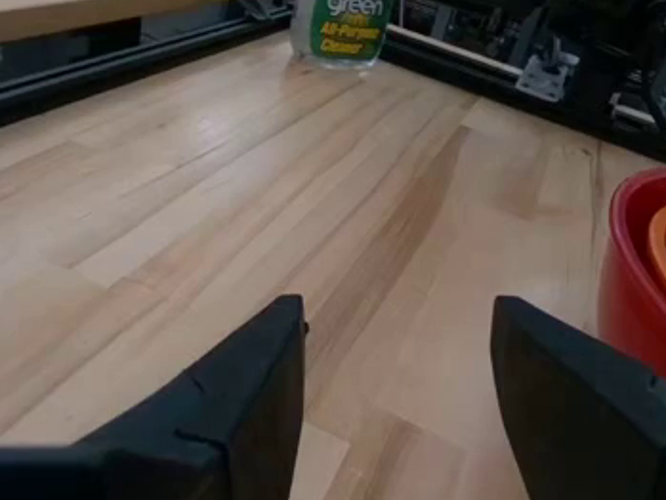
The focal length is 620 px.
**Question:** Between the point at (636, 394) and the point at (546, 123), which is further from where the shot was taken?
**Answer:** point at (546, 123)

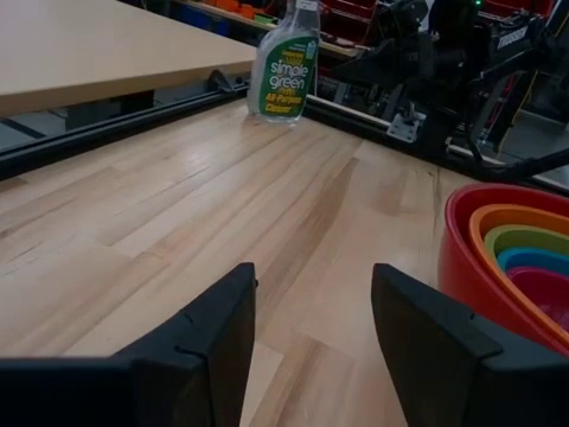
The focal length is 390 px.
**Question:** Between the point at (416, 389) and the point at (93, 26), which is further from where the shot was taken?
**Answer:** point at (93, 26)

